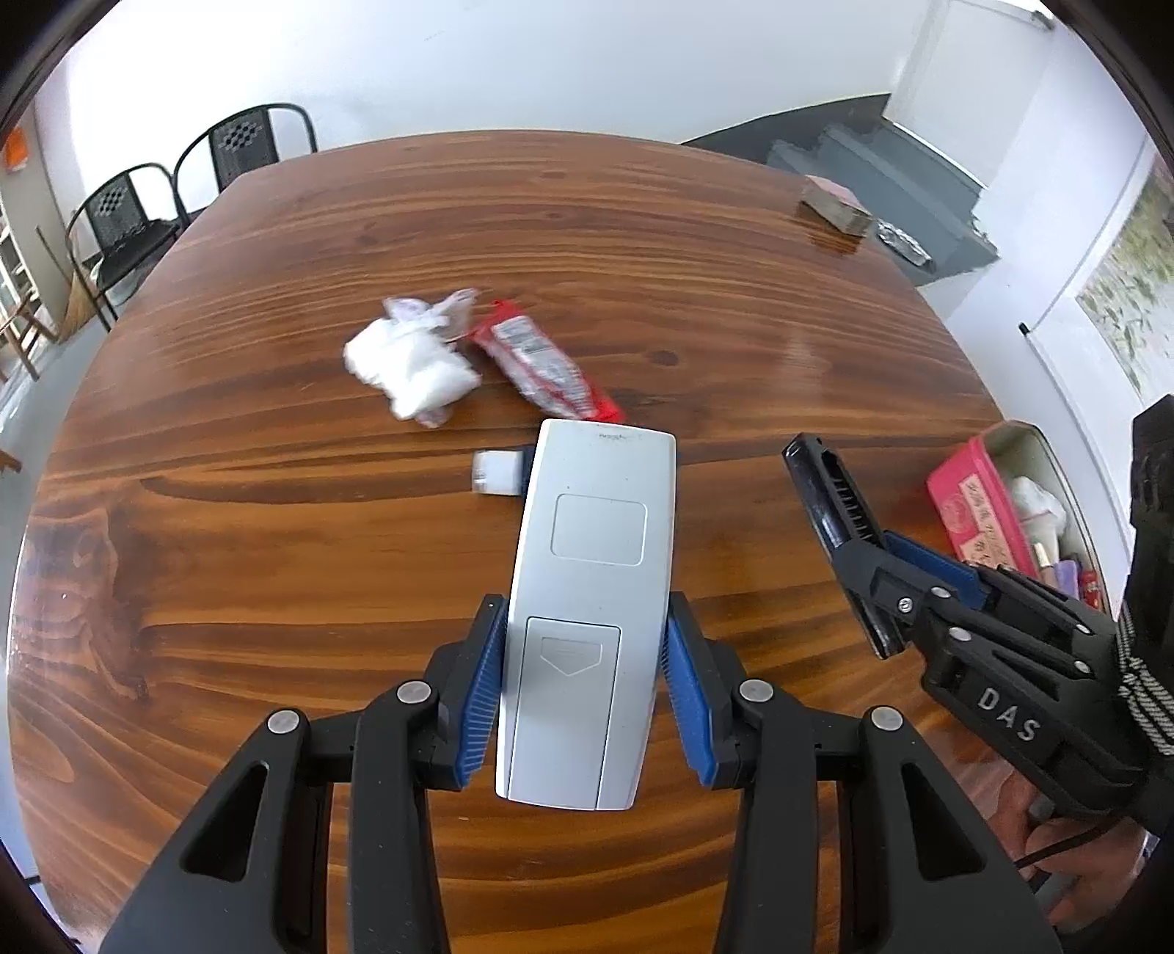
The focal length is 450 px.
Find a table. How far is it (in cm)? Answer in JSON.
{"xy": [293, 557], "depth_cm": 18.8}
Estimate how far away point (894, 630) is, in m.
0.13
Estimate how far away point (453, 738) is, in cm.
6.7
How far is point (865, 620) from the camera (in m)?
0.14
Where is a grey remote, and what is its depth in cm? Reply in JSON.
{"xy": [595, 586], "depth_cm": 10.6}
